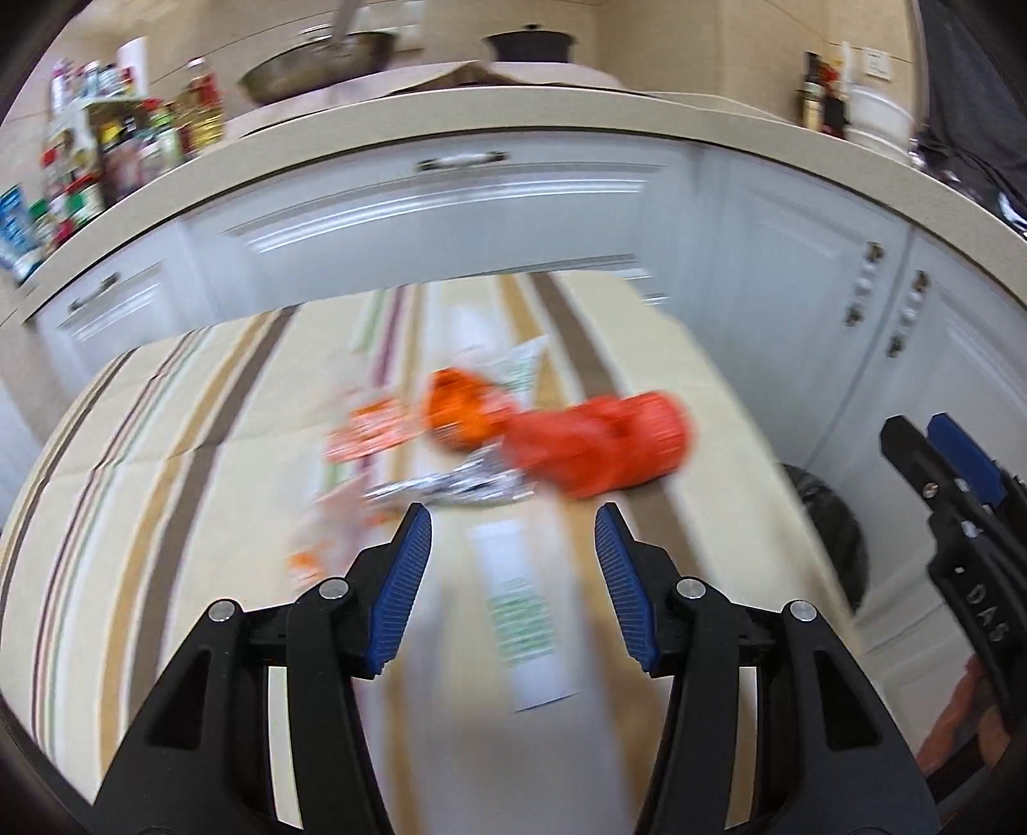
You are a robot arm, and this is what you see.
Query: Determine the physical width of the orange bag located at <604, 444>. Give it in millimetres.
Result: Close to 45 mm.
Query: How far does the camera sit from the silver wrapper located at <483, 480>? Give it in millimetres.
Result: Its depth is about 193 mm.
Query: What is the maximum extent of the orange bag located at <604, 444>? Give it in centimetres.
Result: I'd put the orange bag located at <604, 444> at 9.1 cm.
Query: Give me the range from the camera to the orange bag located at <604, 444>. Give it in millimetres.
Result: That's 176 mm.
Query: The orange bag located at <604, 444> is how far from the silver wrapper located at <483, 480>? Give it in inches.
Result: Around 2.4 in.
